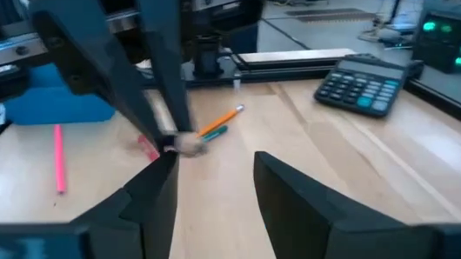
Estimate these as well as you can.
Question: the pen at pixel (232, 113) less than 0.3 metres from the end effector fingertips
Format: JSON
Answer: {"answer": false}

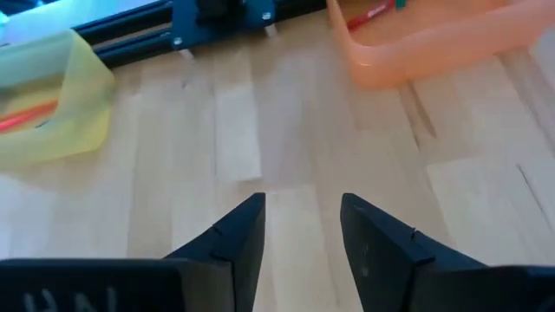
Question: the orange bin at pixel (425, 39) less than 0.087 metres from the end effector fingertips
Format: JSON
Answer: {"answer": false}

